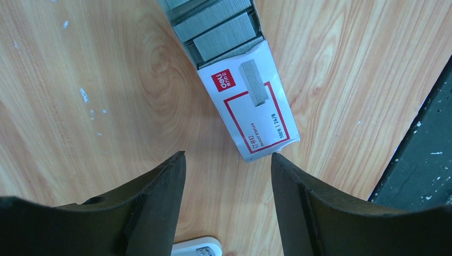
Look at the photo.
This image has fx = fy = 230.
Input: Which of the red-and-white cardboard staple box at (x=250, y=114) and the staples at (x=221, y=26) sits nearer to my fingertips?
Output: red-and-white cardboard staple box
